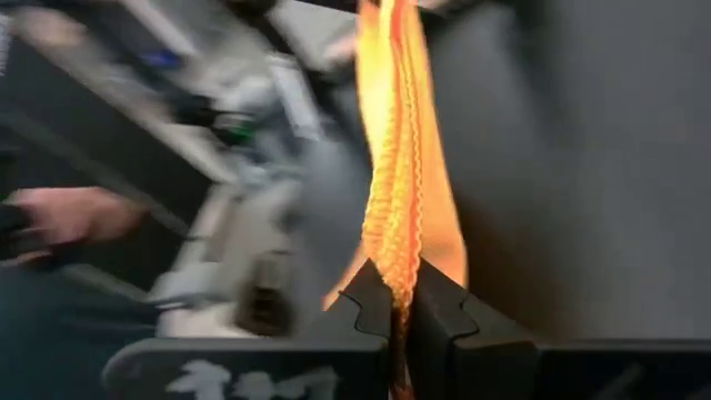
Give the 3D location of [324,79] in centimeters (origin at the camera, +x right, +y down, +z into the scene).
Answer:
(-5.8, -22.1, 64.5)

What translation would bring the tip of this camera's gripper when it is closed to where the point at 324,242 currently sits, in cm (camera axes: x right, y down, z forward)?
(-4.8, 2.8, 30.7)

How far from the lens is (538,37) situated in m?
0.408

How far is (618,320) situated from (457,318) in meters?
0.211

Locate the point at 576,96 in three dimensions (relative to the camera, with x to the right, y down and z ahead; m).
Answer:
(0.201, -0.098, 0.329)

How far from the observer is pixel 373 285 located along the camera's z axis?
79 millimetres

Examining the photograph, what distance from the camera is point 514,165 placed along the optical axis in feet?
1.063

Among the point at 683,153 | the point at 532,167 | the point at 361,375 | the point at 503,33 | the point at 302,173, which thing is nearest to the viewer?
the point at 361,375

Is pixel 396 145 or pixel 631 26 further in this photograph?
pixel 631 26

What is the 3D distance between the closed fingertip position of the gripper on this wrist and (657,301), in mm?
196

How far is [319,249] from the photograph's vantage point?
1.360 ft

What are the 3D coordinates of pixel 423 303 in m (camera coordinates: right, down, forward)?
(0.014, 0.021, 0.074)

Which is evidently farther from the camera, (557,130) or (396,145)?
(557,130)

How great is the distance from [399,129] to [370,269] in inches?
1.43

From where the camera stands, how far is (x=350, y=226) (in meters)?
0.406

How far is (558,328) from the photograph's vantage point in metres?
0.231

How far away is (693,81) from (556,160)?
11.0 centimetres

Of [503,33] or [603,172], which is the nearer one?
[603,172]

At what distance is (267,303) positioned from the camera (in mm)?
371

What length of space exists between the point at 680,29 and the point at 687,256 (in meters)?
0.218

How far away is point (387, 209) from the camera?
90 millimetres

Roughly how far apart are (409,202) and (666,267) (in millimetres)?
219

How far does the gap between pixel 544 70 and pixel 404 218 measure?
1.199 ft

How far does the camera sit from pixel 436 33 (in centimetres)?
55.5

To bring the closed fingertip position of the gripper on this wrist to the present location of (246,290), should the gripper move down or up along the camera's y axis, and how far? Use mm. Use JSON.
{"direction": "down", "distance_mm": 73}

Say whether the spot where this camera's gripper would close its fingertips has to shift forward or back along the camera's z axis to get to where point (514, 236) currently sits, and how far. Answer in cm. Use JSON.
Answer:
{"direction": "forward", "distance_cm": 17.5}

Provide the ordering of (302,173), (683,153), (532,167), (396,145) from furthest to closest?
(302,173) → (532,167) → (683,153) → (396,145)
